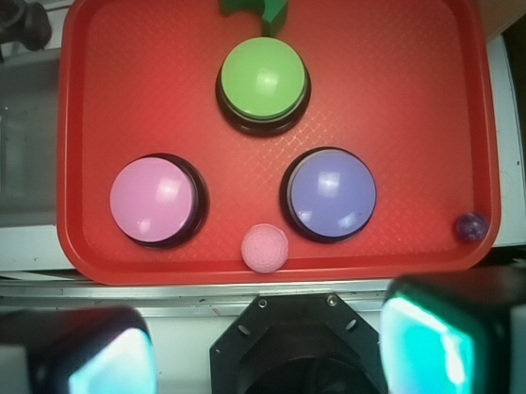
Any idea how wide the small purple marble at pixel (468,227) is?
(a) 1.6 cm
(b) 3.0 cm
(b) 3.0 cm

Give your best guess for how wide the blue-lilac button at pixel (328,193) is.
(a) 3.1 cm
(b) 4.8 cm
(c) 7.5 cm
(c) 7.5 cm

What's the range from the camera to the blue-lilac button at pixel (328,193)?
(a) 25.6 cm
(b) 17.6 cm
(a) 25.6 cm

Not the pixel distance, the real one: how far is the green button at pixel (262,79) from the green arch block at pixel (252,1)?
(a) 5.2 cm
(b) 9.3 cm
(b) 9.3 cm

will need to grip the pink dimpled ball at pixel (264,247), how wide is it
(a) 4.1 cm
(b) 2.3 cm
(a) 4.1 cm

